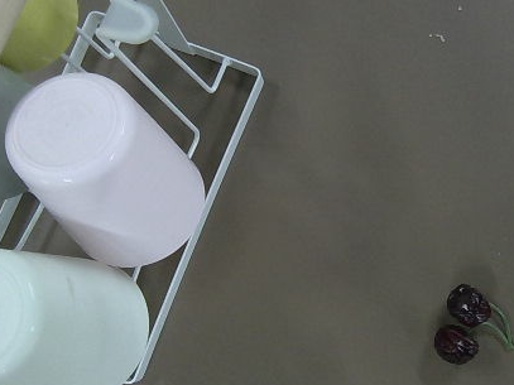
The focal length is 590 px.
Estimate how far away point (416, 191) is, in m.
0.398
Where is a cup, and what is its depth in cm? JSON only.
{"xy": [116, 182], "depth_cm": 25.1}
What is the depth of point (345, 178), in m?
0.401
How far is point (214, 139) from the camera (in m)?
0.406
